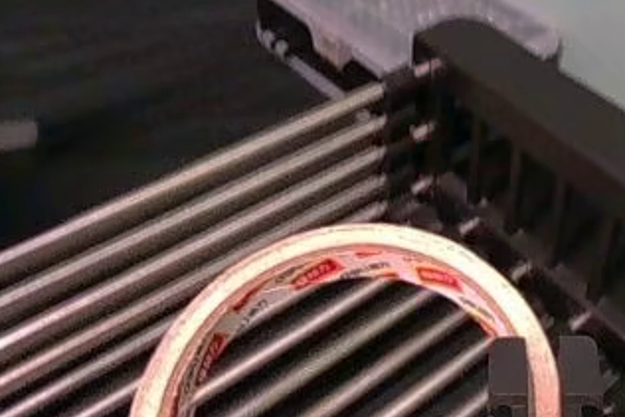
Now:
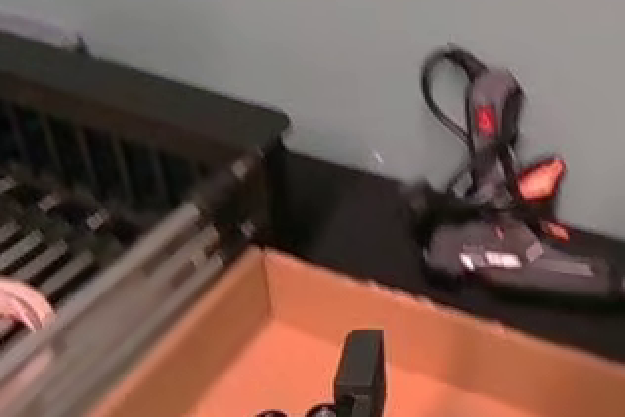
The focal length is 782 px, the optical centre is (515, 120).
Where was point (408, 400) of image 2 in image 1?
out of view
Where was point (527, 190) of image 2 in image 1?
out of view
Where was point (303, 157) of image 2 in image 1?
out of view
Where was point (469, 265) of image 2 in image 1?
out of view
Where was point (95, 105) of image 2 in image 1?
out of view
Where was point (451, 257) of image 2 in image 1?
out of view
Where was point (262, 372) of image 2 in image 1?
out of view
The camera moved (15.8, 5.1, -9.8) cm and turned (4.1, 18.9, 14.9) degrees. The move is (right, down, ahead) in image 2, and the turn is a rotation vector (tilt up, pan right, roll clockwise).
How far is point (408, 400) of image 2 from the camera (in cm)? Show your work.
Same point in image 1: out of view, so can't triangulate
Depth by eye: about 32.1 cm
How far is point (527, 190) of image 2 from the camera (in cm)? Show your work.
Same point in image 1: out of view, so can't triangulate
Depth by eye: about 36.6 cm
